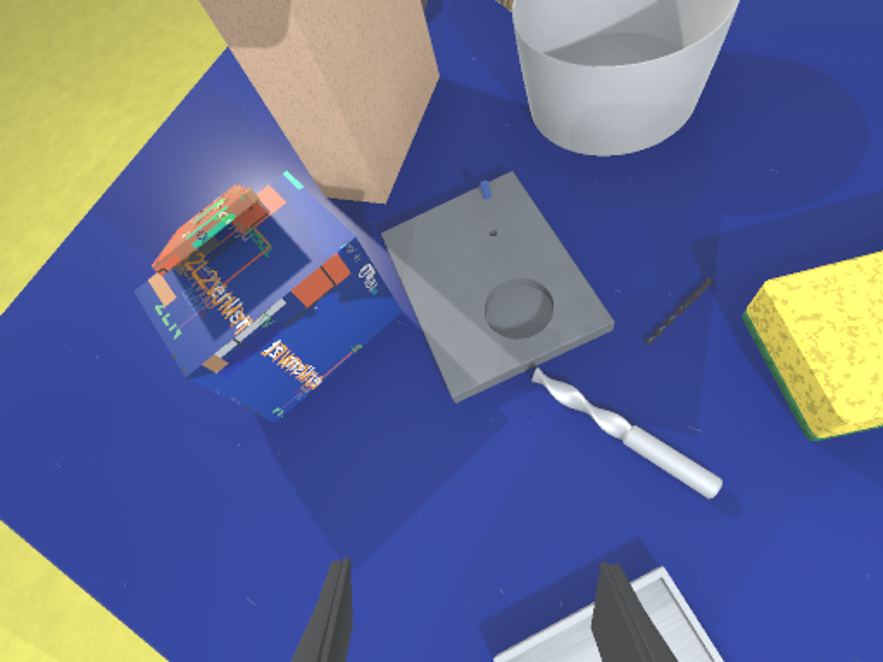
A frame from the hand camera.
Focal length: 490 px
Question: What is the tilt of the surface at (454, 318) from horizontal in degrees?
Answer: 0°

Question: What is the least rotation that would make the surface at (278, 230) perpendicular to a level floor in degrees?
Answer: 90°

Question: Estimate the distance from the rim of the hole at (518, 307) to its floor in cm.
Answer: 0.9 cm

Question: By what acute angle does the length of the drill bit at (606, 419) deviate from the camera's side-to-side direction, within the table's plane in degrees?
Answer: 39°

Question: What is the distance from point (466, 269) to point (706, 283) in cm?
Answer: 13.0 cm

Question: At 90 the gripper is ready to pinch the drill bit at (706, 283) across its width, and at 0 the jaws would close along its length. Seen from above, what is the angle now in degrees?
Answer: 43°

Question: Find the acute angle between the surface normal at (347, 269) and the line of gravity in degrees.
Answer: 90°

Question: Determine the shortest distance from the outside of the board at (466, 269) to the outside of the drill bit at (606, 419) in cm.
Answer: 0.4 cm

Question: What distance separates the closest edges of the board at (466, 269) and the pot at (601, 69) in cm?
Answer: 3.9 cm

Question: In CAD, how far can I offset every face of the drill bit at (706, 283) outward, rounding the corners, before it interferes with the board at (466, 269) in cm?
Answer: 1.7 cm

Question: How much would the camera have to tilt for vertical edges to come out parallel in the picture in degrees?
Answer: 61°

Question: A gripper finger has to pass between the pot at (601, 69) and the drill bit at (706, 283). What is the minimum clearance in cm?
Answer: 10.0 cm

